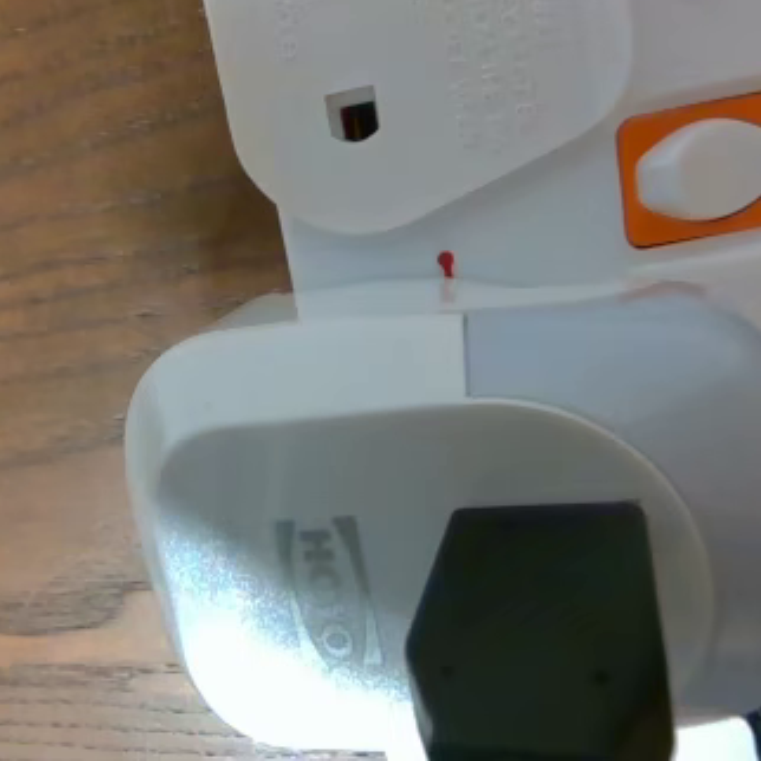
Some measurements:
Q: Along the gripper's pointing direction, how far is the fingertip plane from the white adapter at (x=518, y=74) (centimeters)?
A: Depth-wise, along the approach, the white adapter at (x=518, y=74) lies in front of the fingers by 2.1 centimeters.
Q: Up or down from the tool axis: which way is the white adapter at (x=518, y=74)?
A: In the gripper's own frame, pointing straight at the white adapter at (x=518, y=74) requires the gripper to move up.
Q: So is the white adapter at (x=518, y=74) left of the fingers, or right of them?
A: Horizontally, the white adapter at (x=518, y=74) is offset from the gripper to the right.
